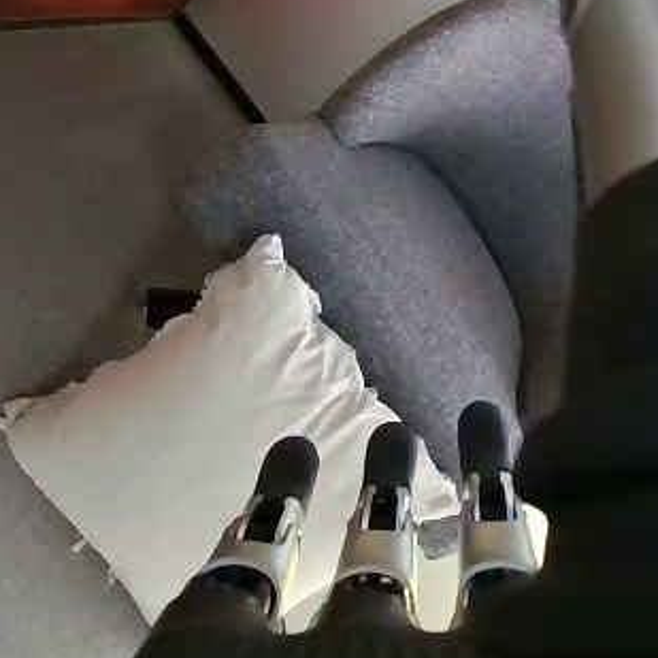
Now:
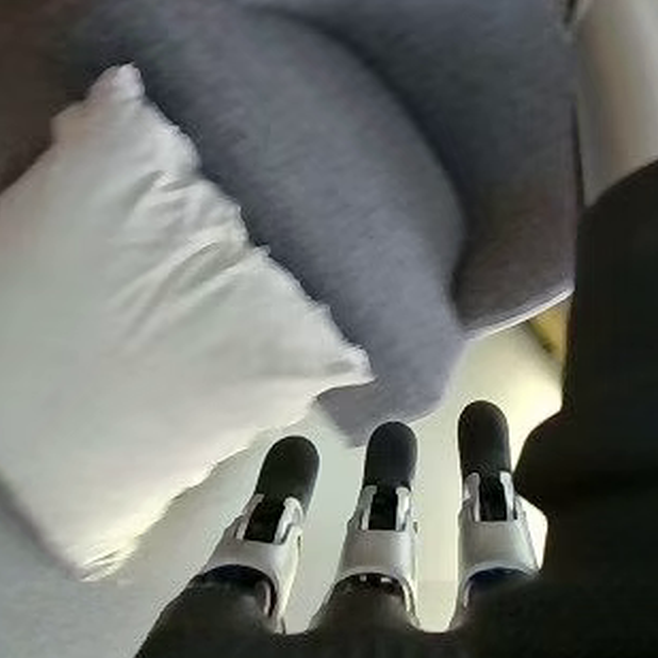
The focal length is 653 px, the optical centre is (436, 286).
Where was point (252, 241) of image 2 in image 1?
[366, 383]
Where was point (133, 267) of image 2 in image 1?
[279, 422]
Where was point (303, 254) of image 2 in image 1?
[409, 395]
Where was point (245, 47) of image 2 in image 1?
[357, 197]
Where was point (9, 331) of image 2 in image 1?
[164, 474]
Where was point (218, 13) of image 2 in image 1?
[335, 166]
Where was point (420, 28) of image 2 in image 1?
[487, 150]
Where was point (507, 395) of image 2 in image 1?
hidden
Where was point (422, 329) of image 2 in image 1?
hidden
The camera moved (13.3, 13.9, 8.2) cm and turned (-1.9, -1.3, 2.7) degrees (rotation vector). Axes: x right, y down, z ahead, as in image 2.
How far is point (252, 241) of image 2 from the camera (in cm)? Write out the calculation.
Same point in image 1: (366, 383)
Lens distortion: small
Without the rotation = (366, 383) rotated by (1.9, 1.3, -2.7) degrees = (385, 364)
Disparity in x = 385 − 252 = 133 px
Pixels from centre = 385 − 436 = -51 px
Depth = (focal length × move right − pixels from centre × move ahead) / disparity = (653 × 13.3 − (-51) × 8.2) / 133 = (8684.9 − (-418.2)) / 133 = 9103.1 / 133 = 68.4 cm
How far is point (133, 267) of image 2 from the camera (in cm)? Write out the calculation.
Same point in image 1: (279, 422)
Lens distortion: small
Without the rotation = (279, 422) rotated by (1.9, 1.3, -2.7) degrees = (302, 406)
Disparity in x = 302 − 133 = 169 px
Pixels from centre = 302 − 436 = -134 px
Depth = (focal length × move right − pixels from centre × move ahead) / disparity = (653 × 13.3 − (-134) × 8.2) / 169 = (8684.9 − (-1098.8)) / 169 = 9783.7 / 169 = 57.9 cm
